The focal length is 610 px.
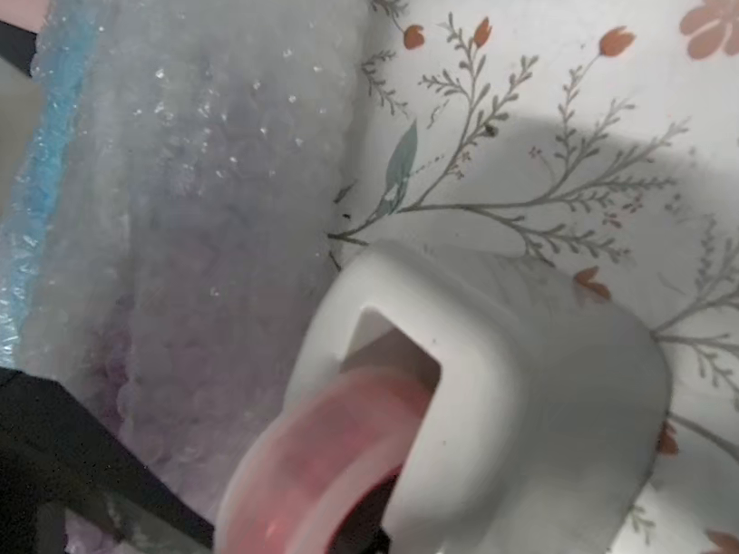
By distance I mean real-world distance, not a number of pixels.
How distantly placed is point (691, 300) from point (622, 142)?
3.6cm

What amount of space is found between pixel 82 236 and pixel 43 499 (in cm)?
7.0

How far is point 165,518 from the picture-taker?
134 mm

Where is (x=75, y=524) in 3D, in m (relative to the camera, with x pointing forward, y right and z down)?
(0.142, -0.061, 0.049)

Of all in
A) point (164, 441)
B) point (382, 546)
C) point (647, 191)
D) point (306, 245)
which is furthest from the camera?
point (306, 245)

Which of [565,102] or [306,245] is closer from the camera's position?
[565,102]

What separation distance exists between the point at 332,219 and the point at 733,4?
123 millimetres

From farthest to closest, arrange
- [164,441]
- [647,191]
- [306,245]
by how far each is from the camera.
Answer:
[306,245], [164,441], [647,191]

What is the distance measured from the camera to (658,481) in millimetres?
113

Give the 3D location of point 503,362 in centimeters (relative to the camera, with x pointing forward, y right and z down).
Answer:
(8.6, 2.0, 1.1)

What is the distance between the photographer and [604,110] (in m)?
0.132

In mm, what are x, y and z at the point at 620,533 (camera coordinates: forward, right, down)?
(118, 51, 49)

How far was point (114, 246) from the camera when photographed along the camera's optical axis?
0.173m

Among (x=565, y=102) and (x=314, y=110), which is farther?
(x=314, y=110)

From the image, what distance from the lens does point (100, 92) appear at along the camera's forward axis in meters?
0.184

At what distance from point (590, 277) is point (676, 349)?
0.079 feet

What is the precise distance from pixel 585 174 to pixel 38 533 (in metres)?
0.132

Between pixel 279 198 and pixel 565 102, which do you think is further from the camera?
pixel 279 198

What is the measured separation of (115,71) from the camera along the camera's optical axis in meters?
0.181

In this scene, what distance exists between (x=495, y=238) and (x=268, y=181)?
0.216ft

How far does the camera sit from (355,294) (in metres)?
0.107

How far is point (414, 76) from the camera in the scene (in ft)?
0.592

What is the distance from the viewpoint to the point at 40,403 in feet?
0.472
